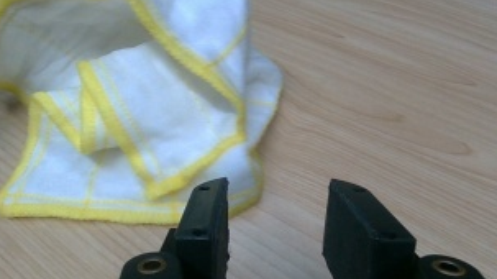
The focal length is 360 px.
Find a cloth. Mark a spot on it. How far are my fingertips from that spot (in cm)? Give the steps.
Where the fingertips would meet: at (270, 214), depth ≈ 11.2 cm
Cloth: at (141, 102), depth ≈ 18.0 cm
Ahead = object depth - fingertip depth = 18.0 - 11.2 = 6.8 cm
Right of the fingertips ≈ -5.9 cm
Down from the fingertips ≈ -5.2 cm
Straight-line distance = sqrt(ahead^2 + right^2 + down^2) = sqrt(6.8^2 + (-5.9)^2 + (-5.2)^2) = 10.4 cm
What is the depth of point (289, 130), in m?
0.215
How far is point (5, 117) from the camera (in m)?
0.226
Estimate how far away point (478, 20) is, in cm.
28.5
